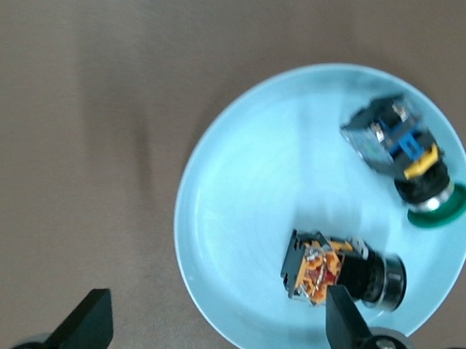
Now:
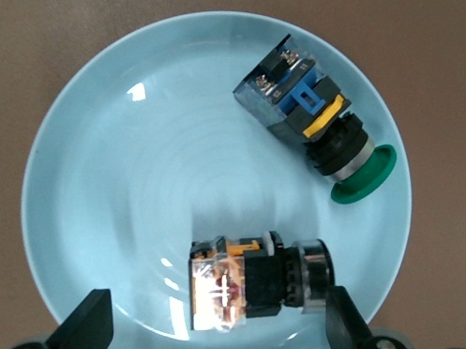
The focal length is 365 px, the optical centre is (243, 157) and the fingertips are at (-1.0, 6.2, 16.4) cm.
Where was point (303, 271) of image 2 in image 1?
[385, 278]
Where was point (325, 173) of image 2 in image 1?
[409, 201]
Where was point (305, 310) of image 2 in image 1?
[375, 305]
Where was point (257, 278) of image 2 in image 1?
[350, 272]
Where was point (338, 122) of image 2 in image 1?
[429, 165]
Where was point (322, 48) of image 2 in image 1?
[420, 101]
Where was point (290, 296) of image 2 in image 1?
[367, 293]
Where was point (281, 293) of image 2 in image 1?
[363, 288]
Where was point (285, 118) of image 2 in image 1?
[392, 162]
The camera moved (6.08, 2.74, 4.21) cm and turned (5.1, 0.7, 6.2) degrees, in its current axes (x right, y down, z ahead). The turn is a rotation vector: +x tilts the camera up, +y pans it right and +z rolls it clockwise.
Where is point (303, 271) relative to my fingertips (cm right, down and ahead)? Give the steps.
Match in image 1: (385, 278)
Lens distortion: small
Without the rotation = (385, 278) rotated by (-5.1, -0.7, -6.2) degrees = (399, 298)
Shift in x = 399 - 303 = 96 px
Pixels from centre = 399 - 243 = 156 px
Depth = (focal length * move right - pixels from centre * move ahead) / shift = (365 * 6.08 - 156 * 4.21) / 96 = (2219.2 - 656.76) / 96 = 1562.44 / 96 = 16.3 cm
Right of the camera = (x - centre x) * depth / focal length = (303 - 243) * 16.3 / 365 = 2.7 cm
Down from the camera = (y - centre y) * depth / focal length = (271 - 157) * 16.3 / 365 = 5.1 cm
Offset = (right, down, depth) - fingertips = (2.7, 5.1, 16.3) - (-1.0, 6.2, 16.4) = (3.7, -1.1, -0.1) cm
Between the fingers? maybe
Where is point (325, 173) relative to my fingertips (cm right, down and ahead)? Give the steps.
Match in image 1: (409, 201)
Lens distortion: small
Without the rotation = (409, 201) rotated by (-5.1, -0.7, -6.2) degrees = (411, 216)
Shift in x = 411 - 325 = 86 px
Pixels from centre = 411 - 243 = 168 px
Depth = (focal length * move right - pixels from centre * move ahead) / shift = (365 * 6.08 - 168 * 4.21) / 86 = (2219.2 - 707.28) / 86 = 1511.92 / 86 = 17.6 cm
Right of the camera = (x - centre x) * depth / focal length = (325 - 243) * 17.6 / 365 = 4.0 cm
Down from the camera = (y - centre y) * depth / focal length = (173 - 157) * 17.6 / 365 = 0.8 cm
Offset = (right, down, depth) - fingertips = (4.0, 0.8, 17.6) - (-1.0, 6.2, 16.4) = (5.0, -5.4, 1.2) cm
Between the fingers? no
